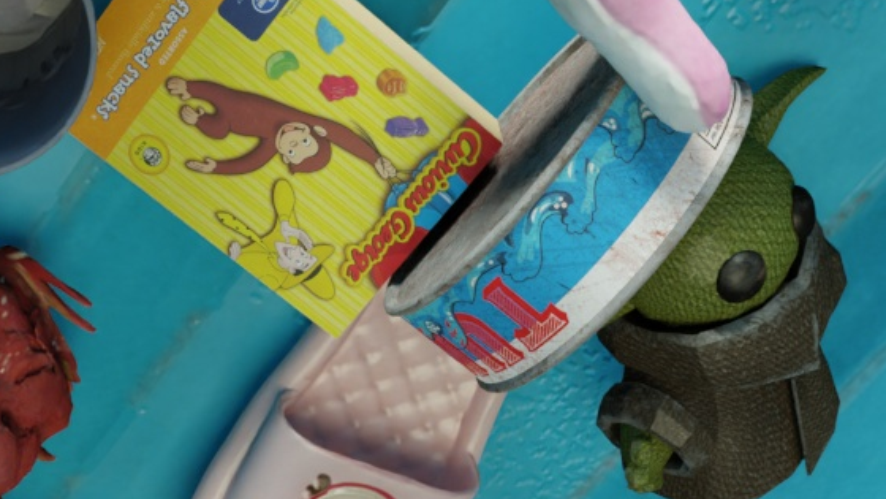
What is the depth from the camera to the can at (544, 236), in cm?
47.6
